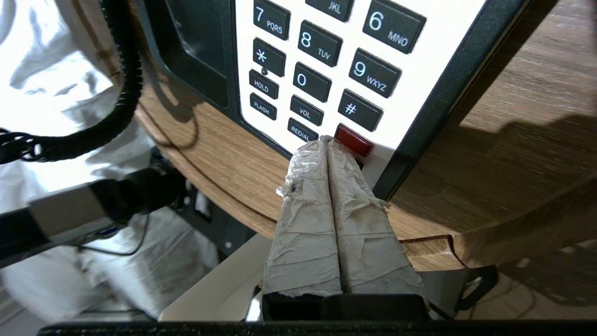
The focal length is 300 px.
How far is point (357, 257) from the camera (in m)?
0.078
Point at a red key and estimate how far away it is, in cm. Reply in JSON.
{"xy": [353, 140], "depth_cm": 11.0}
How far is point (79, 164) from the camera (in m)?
0.643
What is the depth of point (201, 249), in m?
1.134
